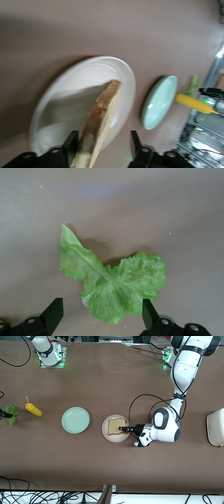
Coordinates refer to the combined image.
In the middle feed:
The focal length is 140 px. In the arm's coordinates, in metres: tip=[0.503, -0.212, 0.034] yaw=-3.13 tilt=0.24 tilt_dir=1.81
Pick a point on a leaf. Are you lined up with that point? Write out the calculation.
Leaf: at (112, 283)
Spot straight below the gripper: (103, 288)
Gap right in the picture ≈ 0.012 m
Gap up in the picture ≈ 0.006 m
Picture right, in the arm's axes = (cos(yaw), sin(yaw)) = (cos(-3.13), sin(-3.13)) = (-1.000, -0.012)
Picture up, in the arm's axes = (-sin(yaw), cos(yaw)) = (0.012, -1.000)
Move = gap right * picture right + gap up * picture up = 0.012 * (-1.000, -0.012) + 0.006 * (0.012, -1.000) = (-0.012, -0.006) m
Target = tip + move = (0.503, -0.212) + (-0.012, -0.006) = (0.491, -0.218) m
Distance to move = sqrt((-0.012)^2 + (-0.006)^2) = 0.013 m
Lined up (within 0.02 m)? 0.013 < 0.02, so yes
